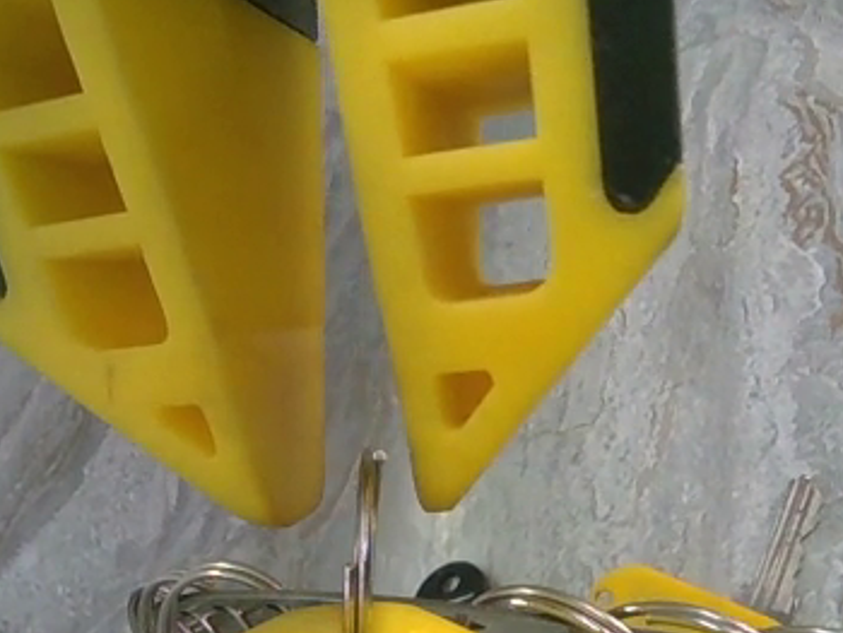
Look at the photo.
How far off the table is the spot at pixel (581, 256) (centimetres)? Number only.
16.1
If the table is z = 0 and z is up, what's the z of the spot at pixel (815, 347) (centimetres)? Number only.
0.0
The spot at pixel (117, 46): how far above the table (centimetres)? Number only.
18.9
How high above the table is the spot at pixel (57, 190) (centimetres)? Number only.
18.2
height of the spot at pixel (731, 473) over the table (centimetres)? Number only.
0.0
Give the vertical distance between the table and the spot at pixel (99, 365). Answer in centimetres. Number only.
17.0
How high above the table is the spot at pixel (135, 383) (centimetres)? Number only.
16.8
